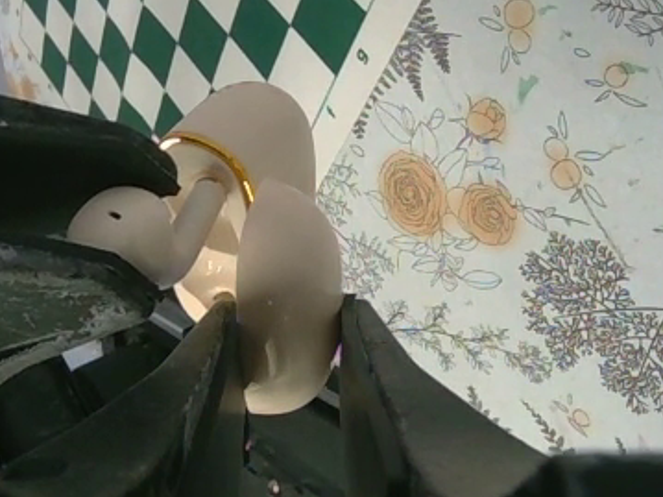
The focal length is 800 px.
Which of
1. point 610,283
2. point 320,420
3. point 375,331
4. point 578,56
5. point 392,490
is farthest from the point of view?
point 320,420

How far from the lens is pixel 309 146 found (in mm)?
152

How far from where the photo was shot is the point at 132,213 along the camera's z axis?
0.390ft

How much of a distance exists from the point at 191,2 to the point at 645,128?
10.35 inches

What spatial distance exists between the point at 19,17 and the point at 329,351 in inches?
22.48

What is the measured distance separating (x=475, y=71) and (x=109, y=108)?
31.8 centimetres

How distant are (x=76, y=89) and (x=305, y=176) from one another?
473 mm

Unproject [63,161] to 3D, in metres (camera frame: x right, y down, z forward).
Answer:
(-0.042, -0.013, 0.121)

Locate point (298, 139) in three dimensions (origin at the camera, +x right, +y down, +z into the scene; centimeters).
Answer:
(-0.6, -2.0, 14.8)

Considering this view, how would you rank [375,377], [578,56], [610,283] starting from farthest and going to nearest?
[610,283]
[578,56]
[375,377]

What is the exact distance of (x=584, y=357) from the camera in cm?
31.9

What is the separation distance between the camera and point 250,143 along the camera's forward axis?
0.459 ft

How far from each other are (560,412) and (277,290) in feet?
0.787

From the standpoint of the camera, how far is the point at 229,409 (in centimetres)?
12.7

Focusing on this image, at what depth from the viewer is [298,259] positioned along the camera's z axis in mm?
129

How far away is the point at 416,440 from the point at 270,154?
72 millimetres

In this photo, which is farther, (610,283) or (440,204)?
(440,204)

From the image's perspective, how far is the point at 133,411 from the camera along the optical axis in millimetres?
90

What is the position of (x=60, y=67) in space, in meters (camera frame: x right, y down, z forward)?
(-0.204, -0.135, 0.583)

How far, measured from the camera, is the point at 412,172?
0.354 metres

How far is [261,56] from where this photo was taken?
1.325 ft

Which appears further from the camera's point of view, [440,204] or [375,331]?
[440,204]

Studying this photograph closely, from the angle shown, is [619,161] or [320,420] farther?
[320,420]
